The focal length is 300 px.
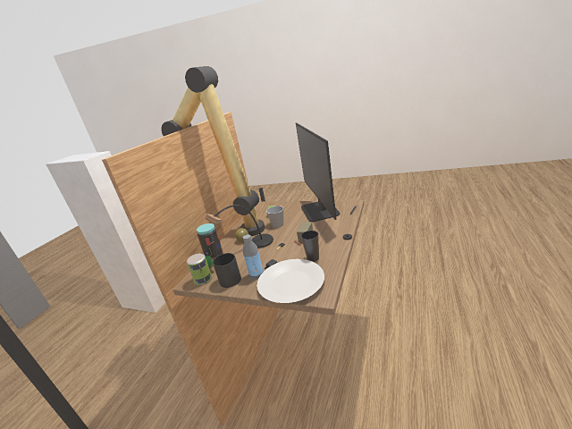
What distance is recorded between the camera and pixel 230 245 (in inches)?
58.15

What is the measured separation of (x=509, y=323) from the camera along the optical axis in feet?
6.23

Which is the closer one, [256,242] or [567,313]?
[256,242]

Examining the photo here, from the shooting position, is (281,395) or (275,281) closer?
(275,281)

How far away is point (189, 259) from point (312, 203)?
0.80 m

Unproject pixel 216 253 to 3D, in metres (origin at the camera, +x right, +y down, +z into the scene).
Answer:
(-0.315, 0.177, 1.366)

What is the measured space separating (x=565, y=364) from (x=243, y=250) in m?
1.86

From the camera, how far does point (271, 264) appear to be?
123.0 cm

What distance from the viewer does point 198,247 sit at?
1.44 m

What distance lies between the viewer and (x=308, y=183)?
1.75 meters

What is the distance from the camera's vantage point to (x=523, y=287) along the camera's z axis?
214.6 centimetres

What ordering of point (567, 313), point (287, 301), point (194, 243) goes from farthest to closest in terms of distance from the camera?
point (567, 313)
point (194, 243)
point (287, 301)

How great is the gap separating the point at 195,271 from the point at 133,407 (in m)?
1.28

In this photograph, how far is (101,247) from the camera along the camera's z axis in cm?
239.3

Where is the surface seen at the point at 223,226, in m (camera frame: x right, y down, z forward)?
(-0.340, 0.066, 1.641)

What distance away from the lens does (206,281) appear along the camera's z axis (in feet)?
4.00

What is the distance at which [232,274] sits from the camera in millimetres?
1163

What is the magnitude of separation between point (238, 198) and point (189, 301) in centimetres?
52.6

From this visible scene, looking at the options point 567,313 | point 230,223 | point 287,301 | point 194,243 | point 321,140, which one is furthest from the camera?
point 567,313

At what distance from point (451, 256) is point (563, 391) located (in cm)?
119.5

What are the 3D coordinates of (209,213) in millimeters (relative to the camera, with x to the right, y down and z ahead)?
(-387, -7, 1521)

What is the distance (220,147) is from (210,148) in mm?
184

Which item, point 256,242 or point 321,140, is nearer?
point 321,140
